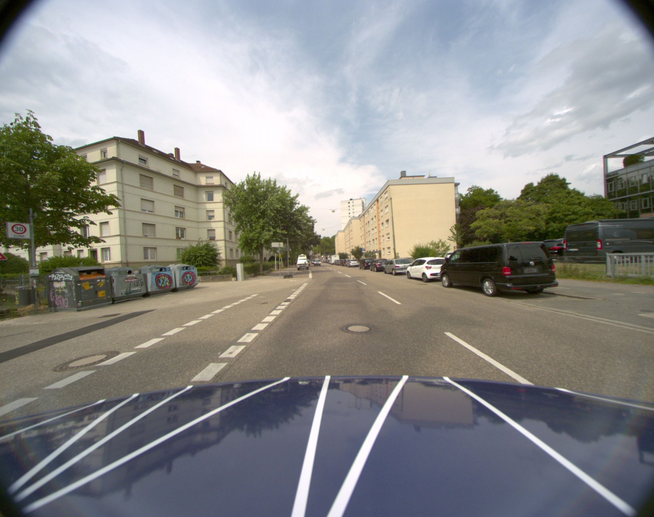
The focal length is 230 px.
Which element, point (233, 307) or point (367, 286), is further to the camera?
point (367, 286)

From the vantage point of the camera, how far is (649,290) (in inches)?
293

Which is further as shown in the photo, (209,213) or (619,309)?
(209,213)

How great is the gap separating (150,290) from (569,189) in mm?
59232

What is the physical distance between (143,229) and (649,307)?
3858cm

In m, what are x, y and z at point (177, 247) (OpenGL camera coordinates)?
(-21.22, 1.96, -32.33)

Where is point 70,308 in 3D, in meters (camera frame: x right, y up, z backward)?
(-10.25, -1.89, -9.14)

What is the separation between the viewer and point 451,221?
143ft

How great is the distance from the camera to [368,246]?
66676mm

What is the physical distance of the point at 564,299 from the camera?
7.52 meters

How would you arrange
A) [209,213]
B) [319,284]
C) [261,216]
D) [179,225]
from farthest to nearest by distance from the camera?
[209,213]
[179,225]
[261,216]
[319,284]

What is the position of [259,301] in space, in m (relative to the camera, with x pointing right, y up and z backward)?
(-2.87, -1.70, -9.56)

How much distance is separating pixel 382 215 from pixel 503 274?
144 feet

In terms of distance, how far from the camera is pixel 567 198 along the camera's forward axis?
125 feet

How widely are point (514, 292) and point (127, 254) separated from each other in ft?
115

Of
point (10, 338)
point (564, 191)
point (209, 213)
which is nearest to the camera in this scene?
point (10, 338)

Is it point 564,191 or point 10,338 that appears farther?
point 564,191

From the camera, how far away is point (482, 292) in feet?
31.8

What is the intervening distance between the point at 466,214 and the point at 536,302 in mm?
40128

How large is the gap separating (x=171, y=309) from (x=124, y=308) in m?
2.49

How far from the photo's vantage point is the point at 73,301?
908 centimetres

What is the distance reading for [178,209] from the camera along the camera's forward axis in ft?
108

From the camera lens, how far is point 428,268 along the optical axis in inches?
544
